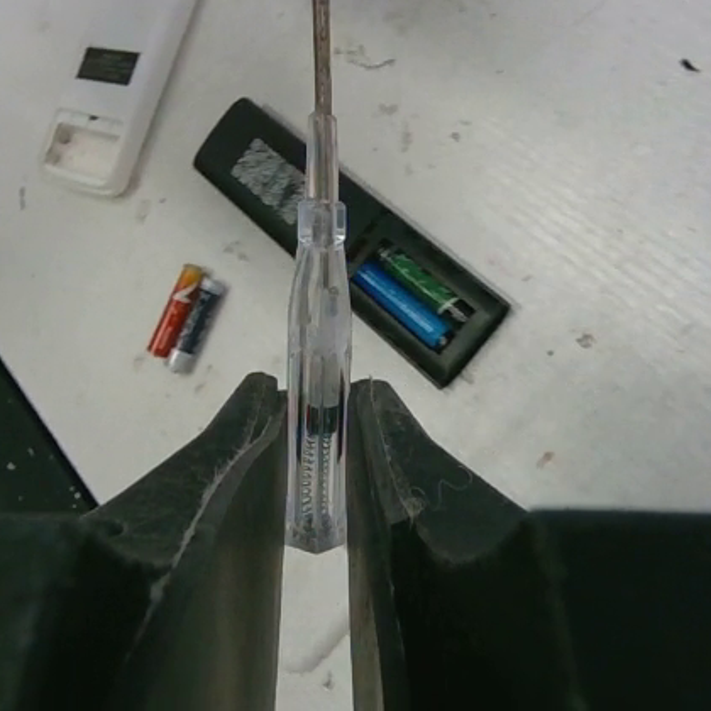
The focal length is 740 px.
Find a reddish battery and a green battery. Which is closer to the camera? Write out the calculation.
Reddish battery: pixel (185, 292), depth ≈ 32.1 cm
Green battery: pixel (413, 278), depth ≈ 27.5 cm
Compare the depths: 27.5 < 32.1
Closer: green battery
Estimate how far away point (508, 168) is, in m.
0.279
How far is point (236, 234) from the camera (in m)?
0.327
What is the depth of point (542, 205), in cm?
27.0
